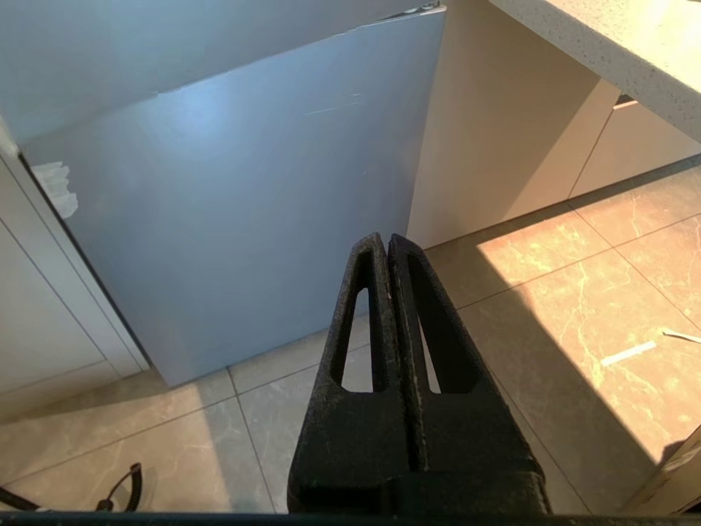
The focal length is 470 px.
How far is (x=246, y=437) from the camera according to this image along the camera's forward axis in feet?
3.58

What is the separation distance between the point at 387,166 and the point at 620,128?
0.81m

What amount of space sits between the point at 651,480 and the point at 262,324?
924mm

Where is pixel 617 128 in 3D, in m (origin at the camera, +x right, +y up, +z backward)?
(0.736, 0.372, -1.289)

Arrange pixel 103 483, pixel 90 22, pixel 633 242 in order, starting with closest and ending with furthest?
pixel 90 22 → pixel 103 483 → pixel 633 242

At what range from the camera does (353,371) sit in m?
1.16

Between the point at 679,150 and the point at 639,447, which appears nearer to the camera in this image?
the point at 639,447

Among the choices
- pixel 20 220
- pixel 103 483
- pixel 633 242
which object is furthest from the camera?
pixel 633 242

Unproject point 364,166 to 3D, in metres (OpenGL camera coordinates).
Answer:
(0.026, 0.177, -0.865)

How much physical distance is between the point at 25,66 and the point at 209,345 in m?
0.69

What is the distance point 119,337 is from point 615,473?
1169 millimetres

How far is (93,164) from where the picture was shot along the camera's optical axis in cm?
64.0

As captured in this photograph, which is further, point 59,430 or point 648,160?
point 648,160

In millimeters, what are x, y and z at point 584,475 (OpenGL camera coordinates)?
(533, -484, -1059)

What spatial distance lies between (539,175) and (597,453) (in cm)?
71.9

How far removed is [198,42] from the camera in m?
0.59

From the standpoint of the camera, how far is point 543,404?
1.16m

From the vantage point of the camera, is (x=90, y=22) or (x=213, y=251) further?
(x=213, y=251)

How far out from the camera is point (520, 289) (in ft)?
4.47

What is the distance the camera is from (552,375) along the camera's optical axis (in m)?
1.21

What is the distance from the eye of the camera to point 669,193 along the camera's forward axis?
1.61 metres

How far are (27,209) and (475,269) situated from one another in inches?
43.75

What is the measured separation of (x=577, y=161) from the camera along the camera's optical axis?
52.31 inches
